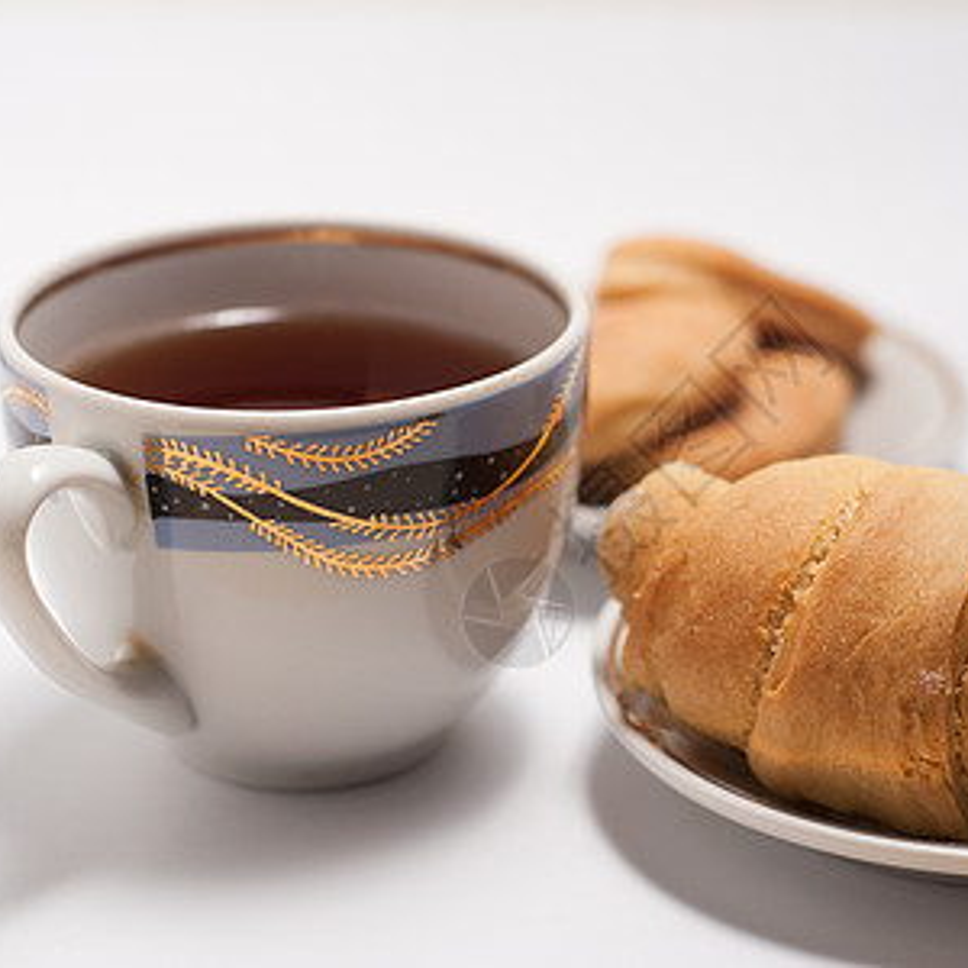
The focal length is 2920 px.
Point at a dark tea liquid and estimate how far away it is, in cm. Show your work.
Pixel: (288, 363)
Edge pixels: (66, 369), (514, 359)
Span in the image = sqrt((514 - 66)**2 + (369 - 359)**2) = 448 px
Real span ~ 7.5 cm
Distance = focal length * real span / span in the image = 2920 * 7.5 / 448 = 48.9 cm
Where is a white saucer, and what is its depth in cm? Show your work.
Pixel: (882, 414)
Edge pixels: (575, 530), (959, 382)
Span in the image = sqrt((959 - 575)**2 + (530 - 382)**2) = 412 px
Real span ~ 8.4 cm
Distance = focal length * real span / span in the image = 2920 * 8.4 / 412 = 59.5 cm
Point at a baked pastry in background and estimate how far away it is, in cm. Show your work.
Pixel: (711, 366)
Edge pixels: (588, 382), (872, 333)
Span in the image = sqrt((872 - 588)**2 + (382 - 333)**2) = 288 px
Real span ~ 5.7 cm
Distance = focal length * real span / span in the image = 2920 * 5.7 / 288 = 57.8 cm
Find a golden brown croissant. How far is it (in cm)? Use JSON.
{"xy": [898, 643], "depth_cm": 43.7}
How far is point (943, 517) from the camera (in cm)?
44.7
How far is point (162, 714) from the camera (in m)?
0.46
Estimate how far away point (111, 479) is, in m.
0.43
